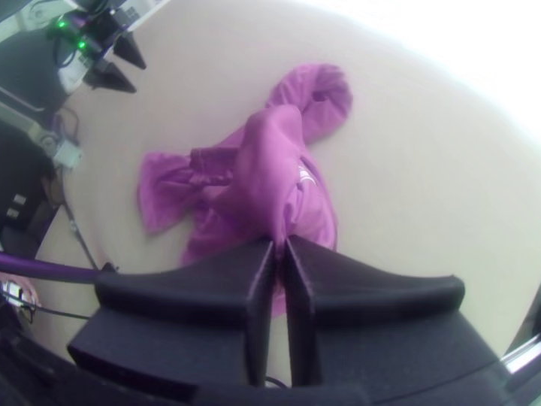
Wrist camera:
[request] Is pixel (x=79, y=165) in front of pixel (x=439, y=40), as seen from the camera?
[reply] no
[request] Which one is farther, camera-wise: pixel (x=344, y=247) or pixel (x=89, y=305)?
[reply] pixel (x=89, y=305)
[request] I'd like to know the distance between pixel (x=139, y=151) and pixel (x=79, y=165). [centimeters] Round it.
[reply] 20
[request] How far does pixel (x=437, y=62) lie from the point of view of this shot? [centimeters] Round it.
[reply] 38
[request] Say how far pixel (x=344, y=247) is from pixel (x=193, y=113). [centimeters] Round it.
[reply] 35
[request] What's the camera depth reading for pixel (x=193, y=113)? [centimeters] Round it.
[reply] 45
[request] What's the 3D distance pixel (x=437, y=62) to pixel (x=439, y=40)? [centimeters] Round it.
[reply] 8
